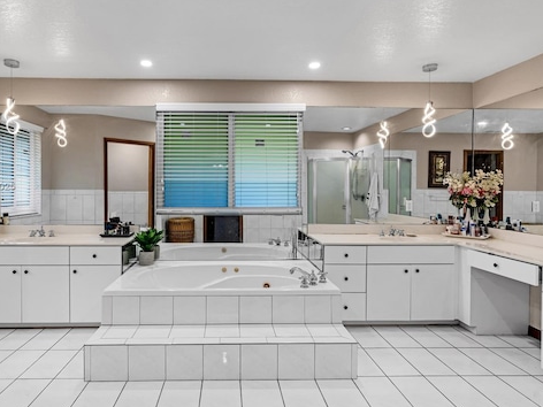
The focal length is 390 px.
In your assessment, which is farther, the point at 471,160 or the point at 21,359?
the point at 471,160

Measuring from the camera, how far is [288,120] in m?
4.02

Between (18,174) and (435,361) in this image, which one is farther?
(18,174)

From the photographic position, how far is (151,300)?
2776 millimetres

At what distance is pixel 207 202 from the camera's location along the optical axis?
4.05m

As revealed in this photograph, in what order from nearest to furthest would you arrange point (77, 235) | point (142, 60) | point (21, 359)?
point (21, 359)
point (142, 60)
point (77, 235)

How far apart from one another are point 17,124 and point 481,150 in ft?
15.3

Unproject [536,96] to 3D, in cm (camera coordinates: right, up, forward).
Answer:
(222, 91, 346)

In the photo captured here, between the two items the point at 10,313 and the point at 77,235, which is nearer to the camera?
the point at 10,313

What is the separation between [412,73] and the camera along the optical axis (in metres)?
3.79

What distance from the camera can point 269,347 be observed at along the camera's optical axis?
2.58 metres

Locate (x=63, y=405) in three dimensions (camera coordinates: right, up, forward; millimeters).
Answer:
(-1205, -1168, 2190)

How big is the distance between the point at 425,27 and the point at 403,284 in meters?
2.16

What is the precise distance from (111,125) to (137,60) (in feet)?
2.92

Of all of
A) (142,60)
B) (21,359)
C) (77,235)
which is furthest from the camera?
(77,235)

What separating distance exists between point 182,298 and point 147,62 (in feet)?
6.72

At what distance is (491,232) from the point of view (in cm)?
401

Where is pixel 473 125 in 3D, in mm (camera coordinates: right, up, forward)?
(2045, 800, 4136)

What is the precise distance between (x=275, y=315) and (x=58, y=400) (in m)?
1.49

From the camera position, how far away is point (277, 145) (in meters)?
4.07

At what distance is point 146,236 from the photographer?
11.8 ft

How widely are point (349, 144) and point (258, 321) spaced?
217 centimetres

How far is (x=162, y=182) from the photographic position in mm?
3936
